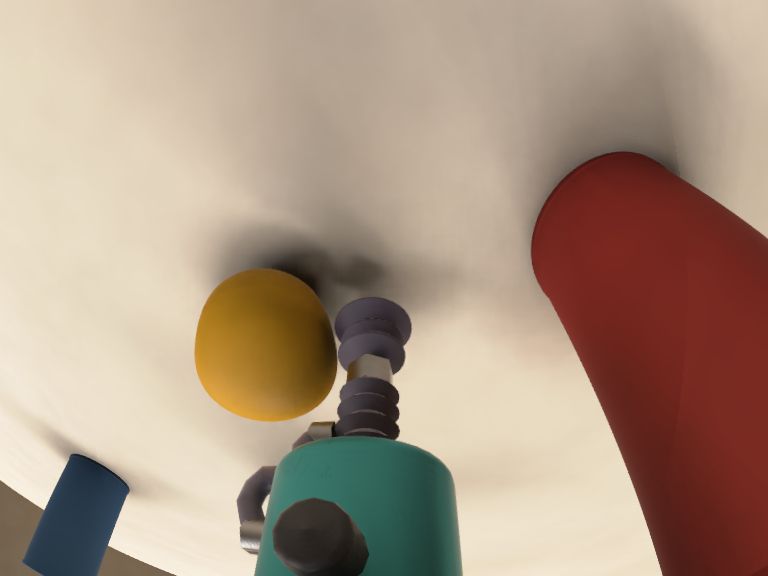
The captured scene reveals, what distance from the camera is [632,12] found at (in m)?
0.081

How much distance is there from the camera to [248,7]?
0.087 metres

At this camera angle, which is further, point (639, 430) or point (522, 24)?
point (522, 24)

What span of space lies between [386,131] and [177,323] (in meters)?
0.119

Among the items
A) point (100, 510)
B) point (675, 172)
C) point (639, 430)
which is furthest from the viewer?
point (100, 510)

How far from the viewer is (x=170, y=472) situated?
9.43 inches

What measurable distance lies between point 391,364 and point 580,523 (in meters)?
0.327

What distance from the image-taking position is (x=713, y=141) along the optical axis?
0.100 metres

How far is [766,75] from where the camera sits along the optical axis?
0.264 feet

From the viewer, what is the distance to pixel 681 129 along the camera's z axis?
3.94 inches

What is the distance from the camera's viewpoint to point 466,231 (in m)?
0.127

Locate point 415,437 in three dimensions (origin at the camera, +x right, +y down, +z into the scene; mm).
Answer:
(17, 79, 194)

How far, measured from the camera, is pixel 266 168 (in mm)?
116

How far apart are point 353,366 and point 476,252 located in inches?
2.33

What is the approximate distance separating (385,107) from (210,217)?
0.071 m

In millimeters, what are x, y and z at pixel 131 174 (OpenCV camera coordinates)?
(-91, -41, 115)

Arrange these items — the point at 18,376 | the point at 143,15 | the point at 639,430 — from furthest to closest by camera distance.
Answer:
1. the point at 18,376
2. the point at 143,15
3. the point at 639,430

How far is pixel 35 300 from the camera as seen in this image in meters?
0.150

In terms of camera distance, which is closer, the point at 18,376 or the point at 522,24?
the point at 522,24

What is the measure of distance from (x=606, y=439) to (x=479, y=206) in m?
0.181

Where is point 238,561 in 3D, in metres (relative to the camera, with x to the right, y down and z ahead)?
(-0.184, 0.346, 0.380)

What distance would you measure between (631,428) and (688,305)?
27mm

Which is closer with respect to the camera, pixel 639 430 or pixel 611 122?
pixel 639 430
